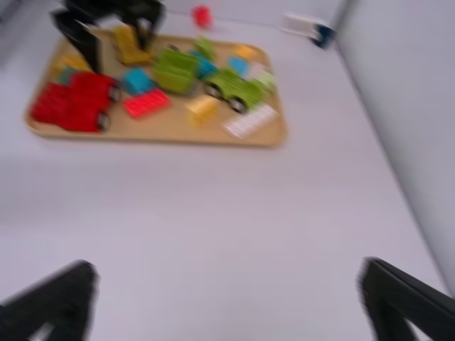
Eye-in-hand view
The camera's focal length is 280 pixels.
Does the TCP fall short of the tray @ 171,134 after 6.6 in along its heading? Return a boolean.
true
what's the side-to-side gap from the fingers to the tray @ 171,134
left 3.4 in
